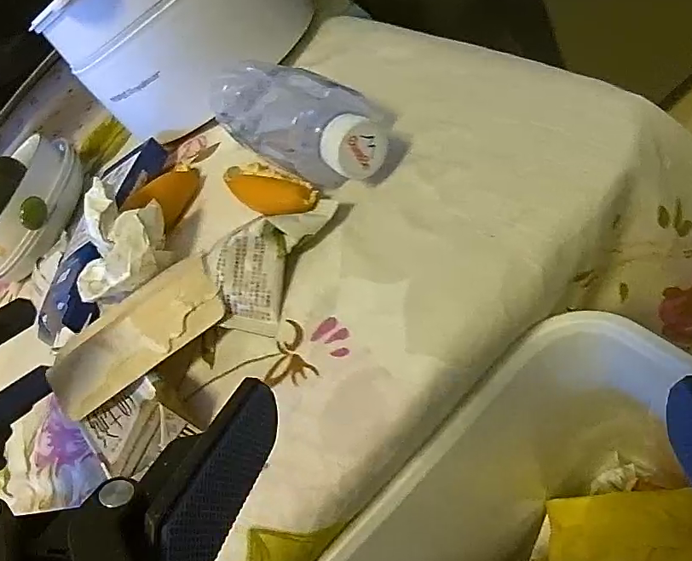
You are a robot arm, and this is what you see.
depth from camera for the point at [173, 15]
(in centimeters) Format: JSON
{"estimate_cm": 34.8}
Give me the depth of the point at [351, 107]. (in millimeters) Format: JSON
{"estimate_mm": 270}
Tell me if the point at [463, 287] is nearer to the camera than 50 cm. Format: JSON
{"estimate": true}
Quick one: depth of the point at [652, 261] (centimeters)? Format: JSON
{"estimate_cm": 25.2}
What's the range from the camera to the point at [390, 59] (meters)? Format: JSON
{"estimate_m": 0.350}
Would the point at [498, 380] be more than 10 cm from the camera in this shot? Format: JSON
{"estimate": true}
